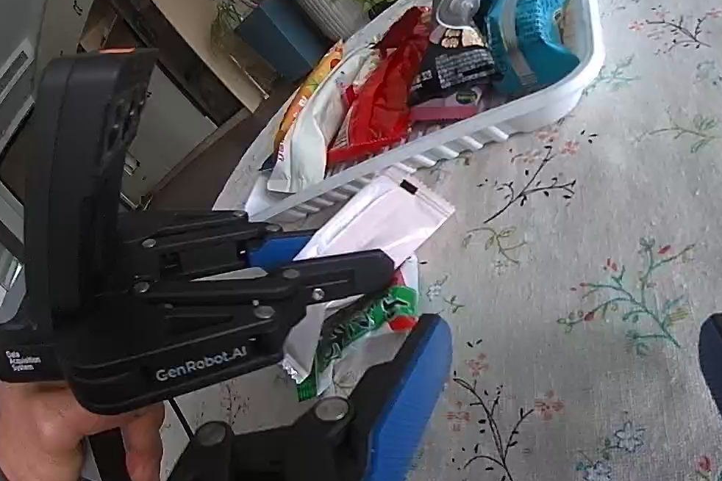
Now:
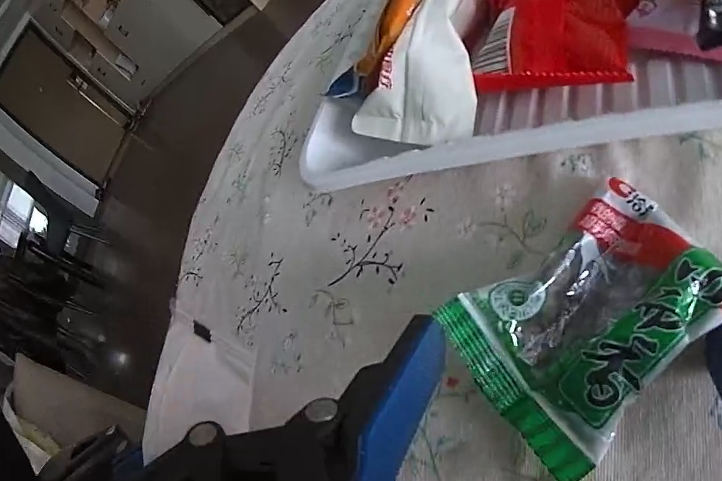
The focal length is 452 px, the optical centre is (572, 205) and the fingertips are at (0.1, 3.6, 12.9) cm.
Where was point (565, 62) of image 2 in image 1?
[368, 136]
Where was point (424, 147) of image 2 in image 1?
[300, 195]
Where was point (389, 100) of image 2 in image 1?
[283, 169]
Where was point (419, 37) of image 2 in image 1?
[297, 130]
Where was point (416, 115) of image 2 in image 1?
[296, 176]
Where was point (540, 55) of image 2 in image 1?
[358, 133]
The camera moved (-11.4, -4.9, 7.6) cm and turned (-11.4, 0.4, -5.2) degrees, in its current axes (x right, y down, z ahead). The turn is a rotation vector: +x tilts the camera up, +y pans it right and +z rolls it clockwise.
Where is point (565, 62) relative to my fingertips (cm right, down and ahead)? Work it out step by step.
In image 1: (368, 136)
Lens distortion: too large to triangulate
Depth by eye ~ 15.9 cm
Right of the camera ~ -0.2 cm
Down from the camera ~ -5.2 cm
From the fingertips = (right, down, depth) - fingertips = (-0.2, -5.2, 15.9) - (0.1, 3.6, 12.9) = (-0.3, -8.8, 3.0) cm
Between the fingers? no
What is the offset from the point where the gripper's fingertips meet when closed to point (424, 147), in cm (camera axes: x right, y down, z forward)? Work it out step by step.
In image 1: (300, 195)
Lens distortion: too large to triangulate
Depth by eye ~ 16.5 cm
Right of the camera ~ -5.6 cm
Down from the camera ~ -2.2 cm
From the fingertips = (right, down, depth) - fingertips = (-5.6, -2.2, 16.5) - (0.1, 3.6, 12.9) = (-5.7, -5.8, 3.6) cm
Between the fingers? no
